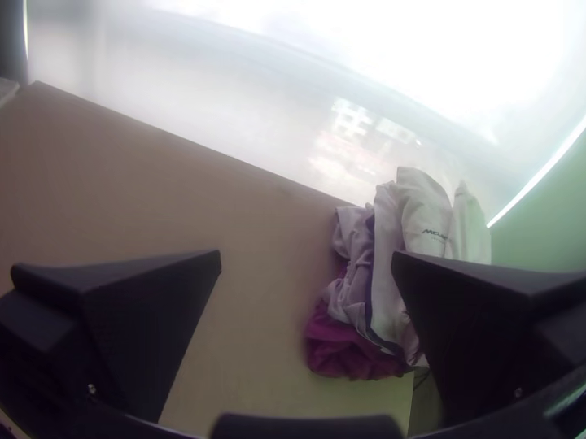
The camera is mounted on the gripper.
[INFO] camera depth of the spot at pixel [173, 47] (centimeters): 52.9
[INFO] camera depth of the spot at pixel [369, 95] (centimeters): 53.3
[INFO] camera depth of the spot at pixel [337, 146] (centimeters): 64.7
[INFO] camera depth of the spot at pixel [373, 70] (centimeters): 49.0
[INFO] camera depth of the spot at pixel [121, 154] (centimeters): 50.4
